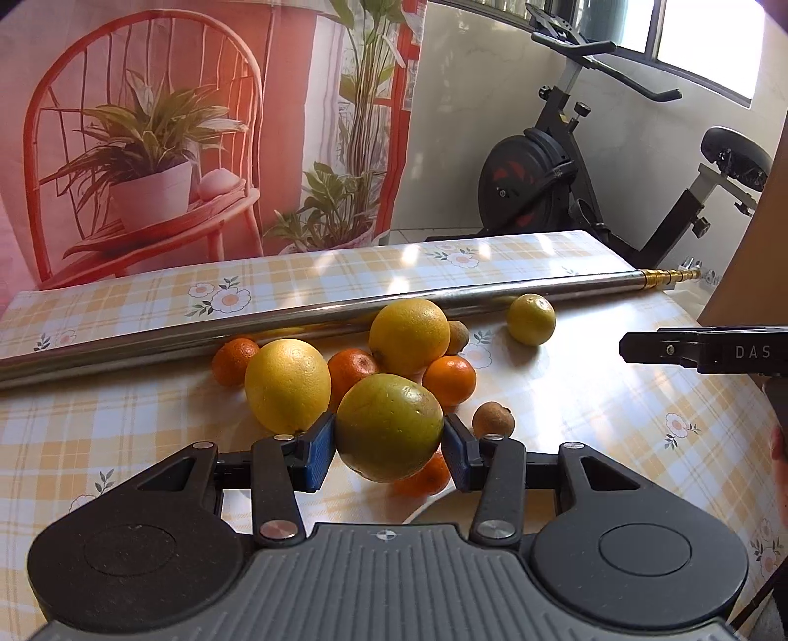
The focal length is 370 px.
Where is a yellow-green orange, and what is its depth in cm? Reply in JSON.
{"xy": [389, 421], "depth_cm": 12.6}
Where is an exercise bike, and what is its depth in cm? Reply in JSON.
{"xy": [535, 181], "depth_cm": 109.7}
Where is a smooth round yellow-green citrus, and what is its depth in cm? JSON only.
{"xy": [288, 377], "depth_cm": 20.4}
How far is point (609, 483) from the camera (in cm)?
7.4
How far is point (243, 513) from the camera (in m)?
0.183
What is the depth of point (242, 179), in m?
0.579
